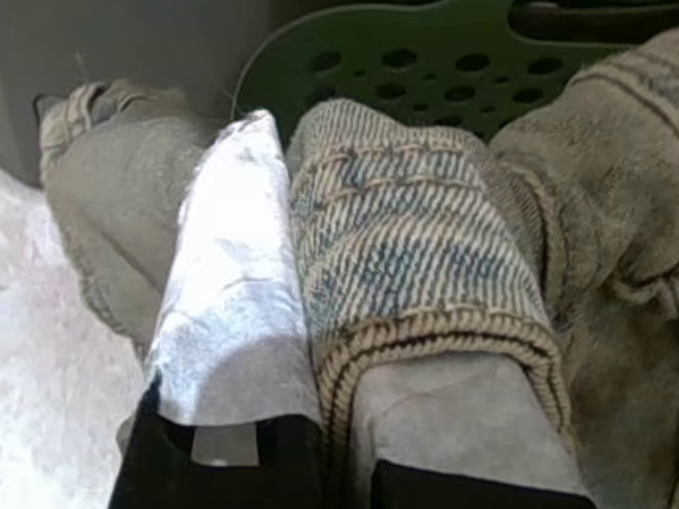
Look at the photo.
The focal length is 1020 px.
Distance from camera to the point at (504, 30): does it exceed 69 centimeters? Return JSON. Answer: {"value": false}
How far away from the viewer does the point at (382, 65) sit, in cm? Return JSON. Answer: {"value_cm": 52.5}
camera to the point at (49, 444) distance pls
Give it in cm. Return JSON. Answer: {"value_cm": 68.3}
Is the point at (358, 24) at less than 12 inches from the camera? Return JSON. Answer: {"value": false}
